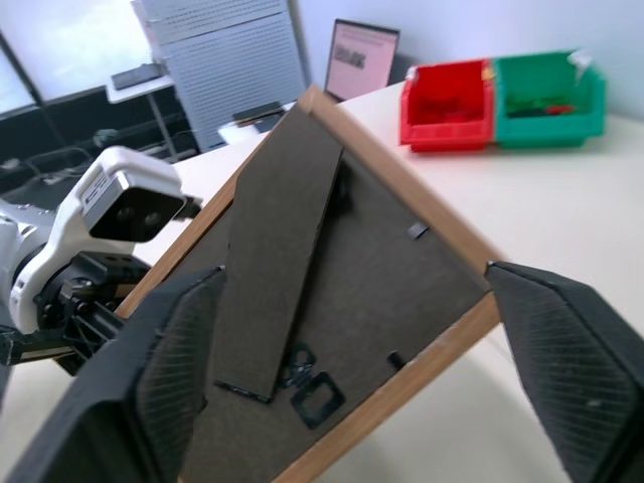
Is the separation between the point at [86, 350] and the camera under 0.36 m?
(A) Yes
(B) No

(A)

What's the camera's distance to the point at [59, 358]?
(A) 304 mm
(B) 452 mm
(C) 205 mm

(C)

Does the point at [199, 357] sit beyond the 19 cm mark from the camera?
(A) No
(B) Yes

(A)

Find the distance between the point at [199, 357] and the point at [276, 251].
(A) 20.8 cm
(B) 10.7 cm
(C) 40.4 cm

(B)

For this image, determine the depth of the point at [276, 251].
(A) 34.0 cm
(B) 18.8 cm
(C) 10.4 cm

(B)

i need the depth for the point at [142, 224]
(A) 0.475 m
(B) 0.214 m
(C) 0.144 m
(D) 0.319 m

(B)

